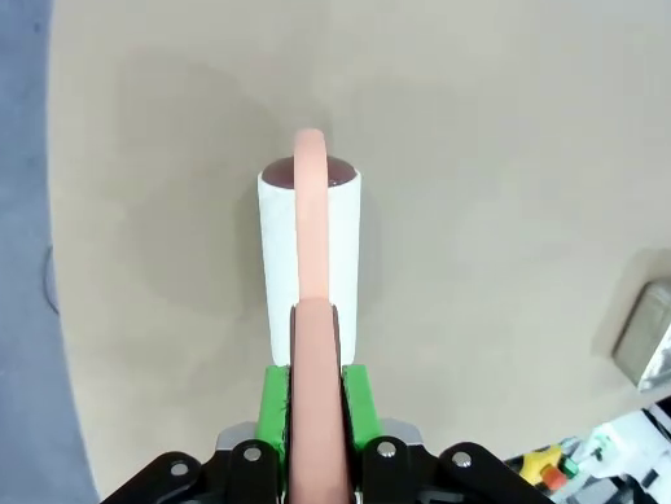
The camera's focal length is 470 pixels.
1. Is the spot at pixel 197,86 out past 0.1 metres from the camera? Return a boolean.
true
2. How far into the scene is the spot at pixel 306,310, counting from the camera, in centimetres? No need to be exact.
Looks like 16 centimetres.
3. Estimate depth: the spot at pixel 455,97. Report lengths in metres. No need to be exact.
Roughly 0.26 metres.
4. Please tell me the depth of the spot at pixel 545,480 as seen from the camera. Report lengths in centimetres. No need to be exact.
Approximately 72 centimetres.
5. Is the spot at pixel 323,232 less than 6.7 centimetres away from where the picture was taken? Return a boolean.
false
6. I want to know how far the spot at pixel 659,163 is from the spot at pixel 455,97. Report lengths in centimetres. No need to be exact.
roughly 25 centimetres
